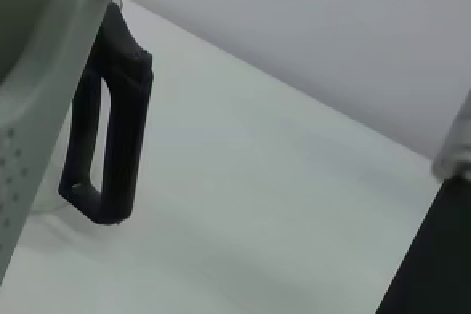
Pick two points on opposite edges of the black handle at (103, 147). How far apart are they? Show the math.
Physical size ≈ 10.1 cm
Endpoints: (92, 219), (124, 25)
Size in pixels = √((124 − 92)² + (219 − 25)²) = 197 px
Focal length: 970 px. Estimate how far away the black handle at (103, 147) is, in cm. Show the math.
Distance = focal length × physical size ÷ size in pixels = 970 × 10.1 ÷ 197 = 49.7 cm
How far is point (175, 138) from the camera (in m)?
0.69
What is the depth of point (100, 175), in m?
0.56
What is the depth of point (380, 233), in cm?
68.5
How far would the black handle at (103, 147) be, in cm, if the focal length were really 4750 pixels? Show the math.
Distance = focal length × physical size ÷ size in pixels = 4750 × 10.1 ÷ 197 = 243.5 cm
